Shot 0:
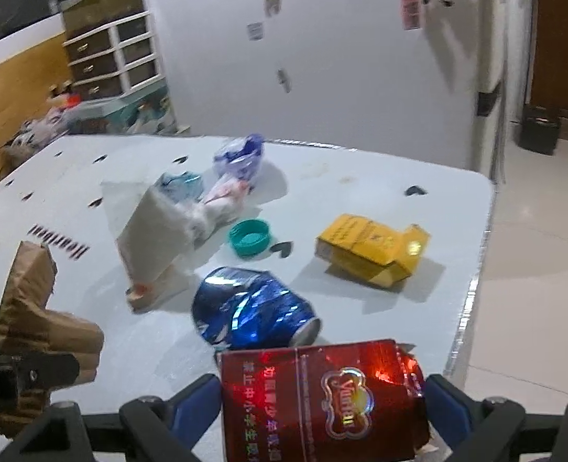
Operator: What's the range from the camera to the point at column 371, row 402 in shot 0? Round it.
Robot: 11 cm
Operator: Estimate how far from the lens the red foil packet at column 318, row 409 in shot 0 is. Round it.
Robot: 11 cm
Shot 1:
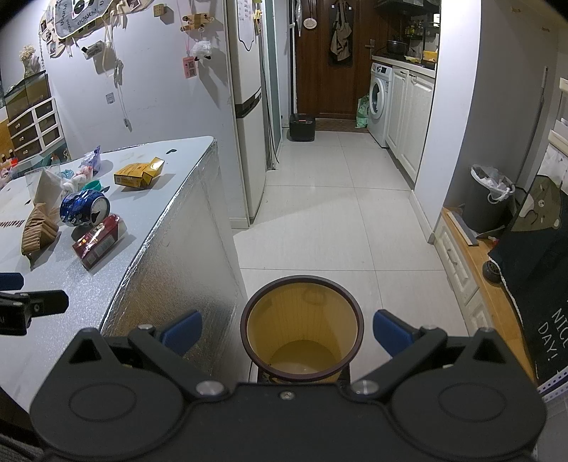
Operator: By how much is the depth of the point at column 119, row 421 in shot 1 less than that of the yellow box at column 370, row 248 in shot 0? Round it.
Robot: 33 cm
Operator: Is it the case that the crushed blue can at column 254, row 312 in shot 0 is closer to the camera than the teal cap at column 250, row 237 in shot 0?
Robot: yes
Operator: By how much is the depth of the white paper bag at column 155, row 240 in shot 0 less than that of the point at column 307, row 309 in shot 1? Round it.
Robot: 27 cm
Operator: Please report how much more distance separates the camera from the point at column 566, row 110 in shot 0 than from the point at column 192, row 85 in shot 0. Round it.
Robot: 90 cm
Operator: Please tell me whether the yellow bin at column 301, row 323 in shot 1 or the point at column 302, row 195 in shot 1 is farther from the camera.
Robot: the point at column 302, row 195 in shot 1
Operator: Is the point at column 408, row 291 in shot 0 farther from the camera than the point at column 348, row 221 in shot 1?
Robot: no
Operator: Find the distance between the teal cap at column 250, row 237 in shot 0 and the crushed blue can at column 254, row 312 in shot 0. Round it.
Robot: 17 cm
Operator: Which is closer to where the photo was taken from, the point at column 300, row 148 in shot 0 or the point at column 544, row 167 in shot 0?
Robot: the point at column 300, row 148 in shot 0
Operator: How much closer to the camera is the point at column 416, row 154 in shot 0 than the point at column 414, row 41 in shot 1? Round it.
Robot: 92 cm
